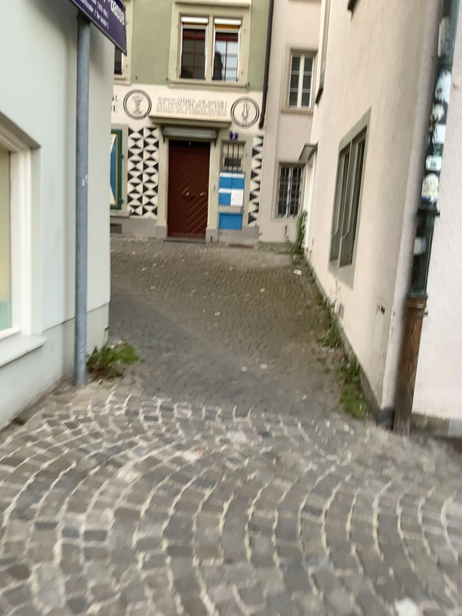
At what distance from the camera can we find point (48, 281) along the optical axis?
3250mm

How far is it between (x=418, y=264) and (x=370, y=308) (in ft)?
2.38

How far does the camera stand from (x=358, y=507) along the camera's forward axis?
2484 mm

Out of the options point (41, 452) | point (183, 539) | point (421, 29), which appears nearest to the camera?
point (183, 539)

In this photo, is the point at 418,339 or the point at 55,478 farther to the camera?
the point at 418,339

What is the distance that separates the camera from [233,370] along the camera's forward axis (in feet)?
14.3

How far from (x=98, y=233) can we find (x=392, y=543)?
2.95 meters

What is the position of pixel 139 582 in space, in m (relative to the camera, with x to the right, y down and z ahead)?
(-0.33, 0.99, 1.85)

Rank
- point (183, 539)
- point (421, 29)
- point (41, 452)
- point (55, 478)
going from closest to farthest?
point (183, 539)
point (55, 478)
point (41, 452)
point (421, 29)

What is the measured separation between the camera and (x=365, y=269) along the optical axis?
423 cm

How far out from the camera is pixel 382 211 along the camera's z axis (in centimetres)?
381

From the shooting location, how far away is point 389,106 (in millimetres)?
3789

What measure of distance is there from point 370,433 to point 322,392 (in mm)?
694

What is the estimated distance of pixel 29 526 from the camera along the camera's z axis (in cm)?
207

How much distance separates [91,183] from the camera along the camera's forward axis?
3826 mm

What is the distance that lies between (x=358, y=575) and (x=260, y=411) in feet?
5.19

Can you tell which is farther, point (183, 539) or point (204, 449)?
point (204, 449)

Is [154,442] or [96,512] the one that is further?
[154,442]

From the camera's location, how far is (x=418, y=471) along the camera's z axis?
9.64 ft

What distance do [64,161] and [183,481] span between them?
2095mm

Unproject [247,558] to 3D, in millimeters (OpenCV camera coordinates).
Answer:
(63, 1006, 2049)

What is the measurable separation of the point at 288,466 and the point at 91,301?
2038 millimetres

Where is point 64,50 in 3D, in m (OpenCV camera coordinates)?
(-1.01, -1.55, 3.11)
